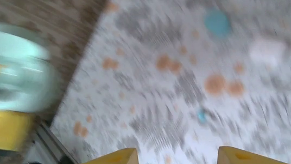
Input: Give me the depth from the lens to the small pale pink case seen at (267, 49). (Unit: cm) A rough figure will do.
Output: 34 cm
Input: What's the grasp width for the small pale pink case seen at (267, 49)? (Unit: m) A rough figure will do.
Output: 0.06 m
